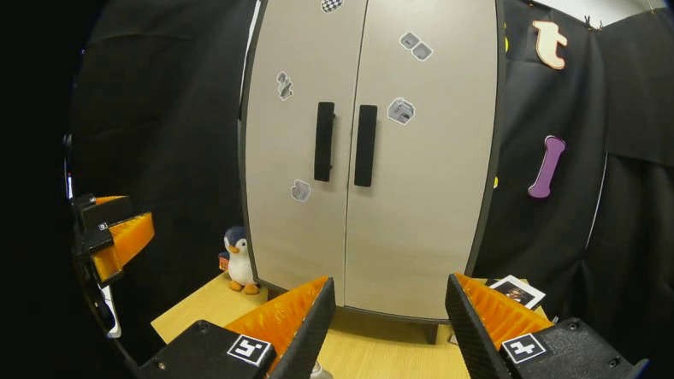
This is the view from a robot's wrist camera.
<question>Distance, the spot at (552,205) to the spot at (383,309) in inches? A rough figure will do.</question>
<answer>32 inches</answer>
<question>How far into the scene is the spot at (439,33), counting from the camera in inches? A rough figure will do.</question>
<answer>13 inches</answer>
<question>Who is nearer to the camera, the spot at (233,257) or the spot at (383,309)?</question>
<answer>the spot at (383,309)</answer>
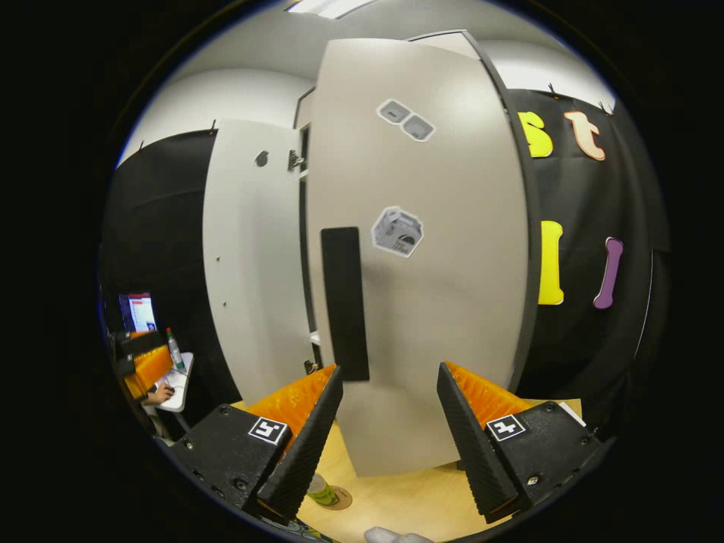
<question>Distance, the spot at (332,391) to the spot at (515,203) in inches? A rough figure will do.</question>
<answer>11 inches</answer>
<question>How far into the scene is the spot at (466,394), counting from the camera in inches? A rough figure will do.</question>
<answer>4 inches</answer>
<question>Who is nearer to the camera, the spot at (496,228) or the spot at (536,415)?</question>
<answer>the spot at (536,415)</answer>
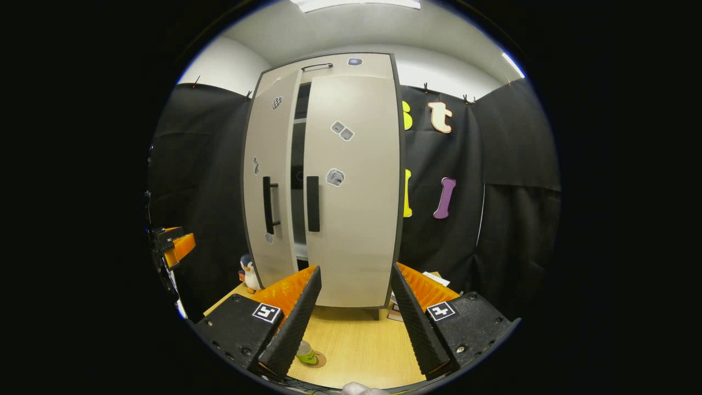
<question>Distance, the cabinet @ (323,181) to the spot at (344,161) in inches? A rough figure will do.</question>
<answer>3 inches</answer>
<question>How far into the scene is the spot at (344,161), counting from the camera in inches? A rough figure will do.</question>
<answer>15 inches</answer>
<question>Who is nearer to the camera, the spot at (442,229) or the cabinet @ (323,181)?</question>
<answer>the cabinet @ (323,181)</answer>
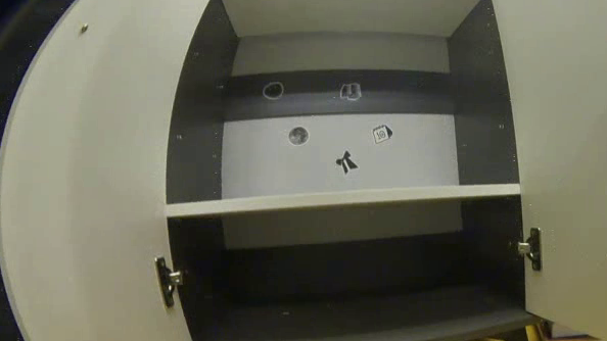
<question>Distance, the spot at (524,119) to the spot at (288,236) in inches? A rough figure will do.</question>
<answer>18 inches</answer>
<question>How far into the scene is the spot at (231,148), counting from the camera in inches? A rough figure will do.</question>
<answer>26 inches</answer>
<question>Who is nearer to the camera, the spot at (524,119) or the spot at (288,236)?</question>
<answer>the spot at (524,119)</answer>
